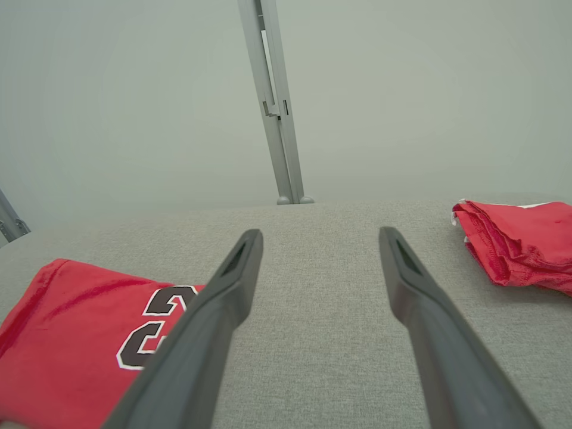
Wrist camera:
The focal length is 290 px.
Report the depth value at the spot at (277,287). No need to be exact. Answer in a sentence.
Looking through the camera, the spot at (277,287) is about 34 cm away.
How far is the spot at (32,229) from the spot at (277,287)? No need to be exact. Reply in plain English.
Straight-line distance, the spot at (32,229) to the spot at (277,287): 122 cm.
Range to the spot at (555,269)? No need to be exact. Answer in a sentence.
The spot at (555,269) sits 24 cm from the camera.
